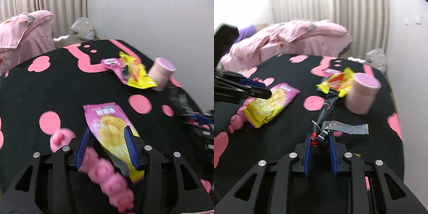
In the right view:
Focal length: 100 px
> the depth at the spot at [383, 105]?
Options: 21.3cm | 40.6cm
21.3cm
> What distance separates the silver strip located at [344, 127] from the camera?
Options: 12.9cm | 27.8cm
12.9cm
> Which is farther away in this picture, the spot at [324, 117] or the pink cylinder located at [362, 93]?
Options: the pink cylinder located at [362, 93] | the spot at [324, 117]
the pink cylinder located at [362, 93]
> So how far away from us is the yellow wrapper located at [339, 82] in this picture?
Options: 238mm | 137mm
238mm
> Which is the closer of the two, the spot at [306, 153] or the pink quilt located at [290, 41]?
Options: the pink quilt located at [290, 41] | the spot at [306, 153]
the spot at [306, 153]
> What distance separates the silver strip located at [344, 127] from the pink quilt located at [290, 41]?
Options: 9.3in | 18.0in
18.0in
